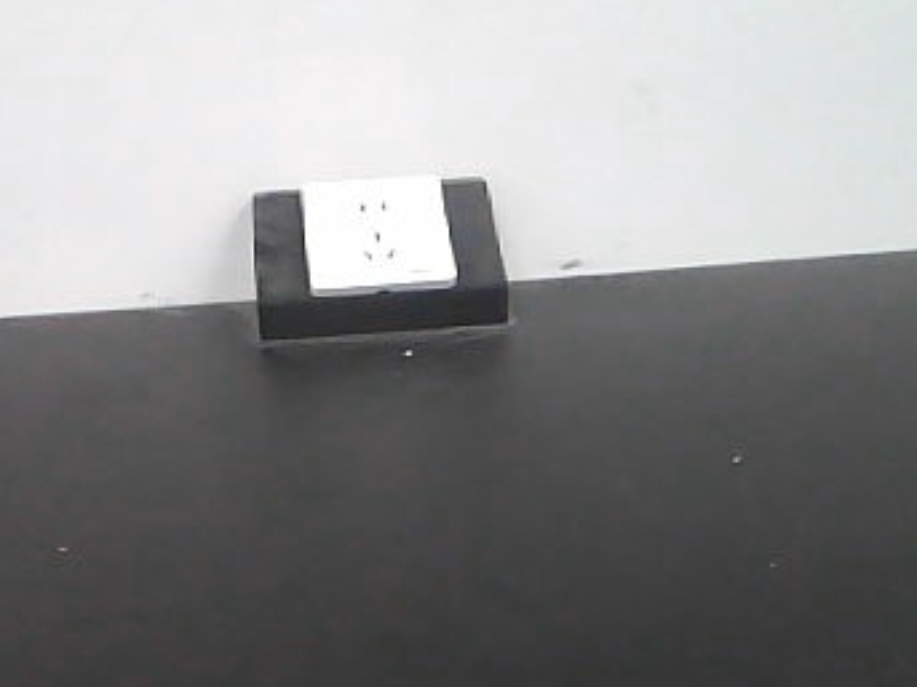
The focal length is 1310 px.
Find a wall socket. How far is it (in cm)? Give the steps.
Location: (378, 236)
Opposite edges: (306, 240), (448, 229)
Size in the image = √((448 - 306)² + (240 - 229)²) = 142 px
Actual size ≈ 8.4 cm
Distance from the camera = focal length · actual size / size in the image = 1310 · 8.4 / 142 = 77.5 cm
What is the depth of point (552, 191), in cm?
82.6
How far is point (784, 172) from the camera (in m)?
0.828
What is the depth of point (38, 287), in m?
0.833
